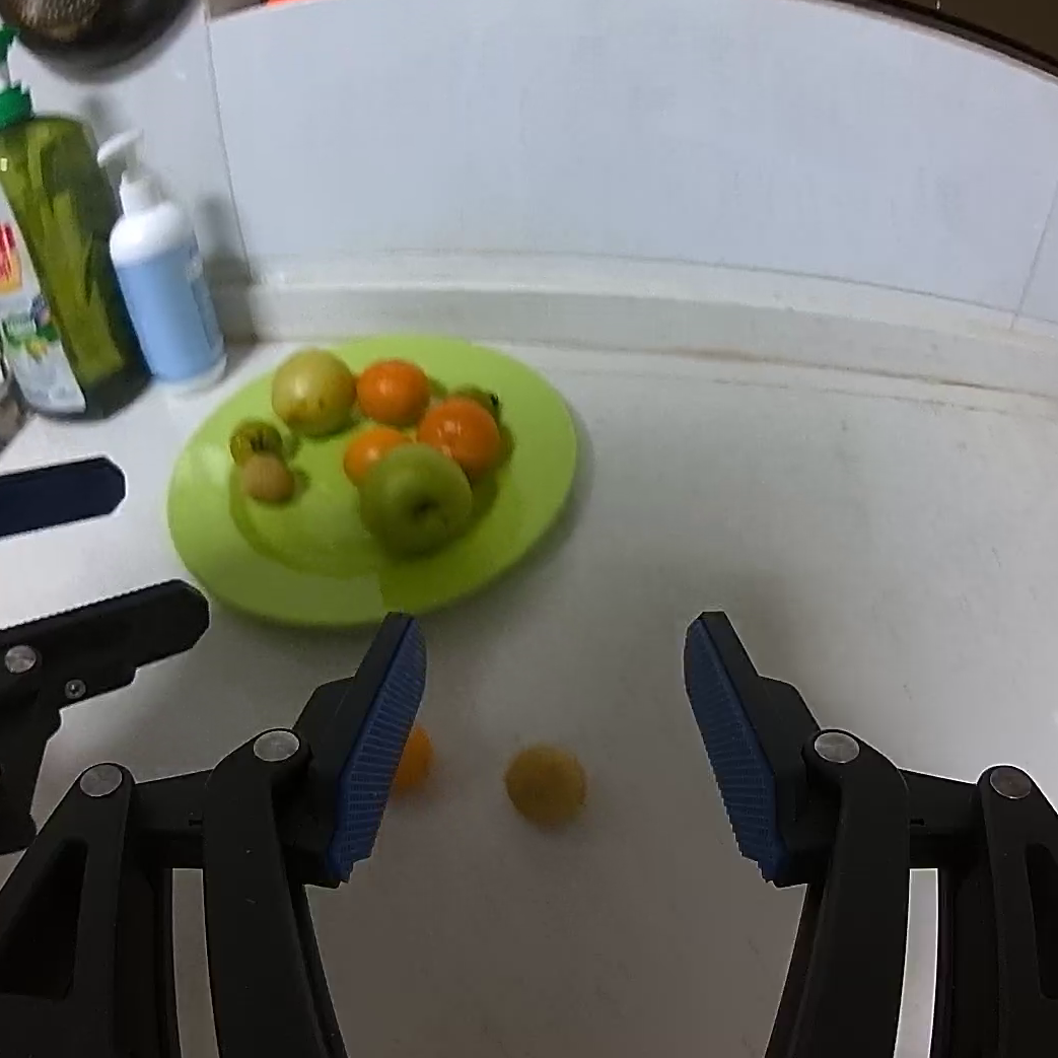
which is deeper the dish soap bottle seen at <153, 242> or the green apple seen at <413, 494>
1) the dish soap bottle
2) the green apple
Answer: 1
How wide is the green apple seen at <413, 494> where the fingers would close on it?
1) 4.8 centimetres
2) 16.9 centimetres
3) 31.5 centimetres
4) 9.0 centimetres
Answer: 1
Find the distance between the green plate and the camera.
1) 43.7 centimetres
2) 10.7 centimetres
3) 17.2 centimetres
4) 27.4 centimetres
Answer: 4
